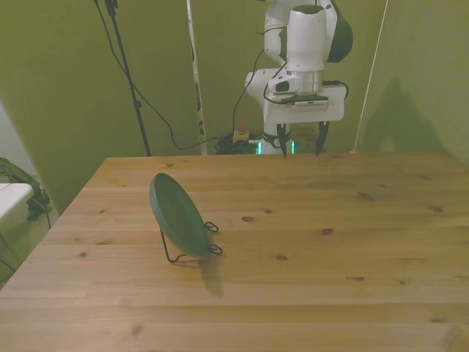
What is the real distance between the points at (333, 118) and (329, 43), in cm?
17.6
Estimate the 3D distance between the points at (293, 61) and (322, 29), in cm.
8.5
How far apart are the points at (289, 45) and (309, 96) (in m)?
0.121
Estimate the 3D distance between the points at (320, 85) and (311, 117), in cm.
8.1
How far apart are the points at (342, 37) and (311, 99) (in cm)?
16.2
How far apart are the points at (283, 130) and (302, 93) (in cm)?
10.6
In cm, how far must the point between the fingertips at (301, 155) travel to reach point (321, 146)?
5.7
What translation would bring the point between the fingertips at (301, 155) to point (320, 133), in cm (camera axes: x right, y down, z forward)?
3.9, -5.5, -4.1
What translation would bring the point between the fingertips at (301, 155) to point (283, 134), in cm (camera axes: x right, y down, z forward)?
-5.4, -5.2, -3.9
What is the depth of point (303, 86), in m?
0.646
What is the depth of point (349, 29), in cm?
67.6
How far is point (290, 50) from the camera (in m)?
0.632
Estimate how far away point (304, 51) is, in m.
0.612
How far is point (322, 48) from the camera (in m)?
0.615
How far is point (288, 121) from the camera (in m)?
0.708
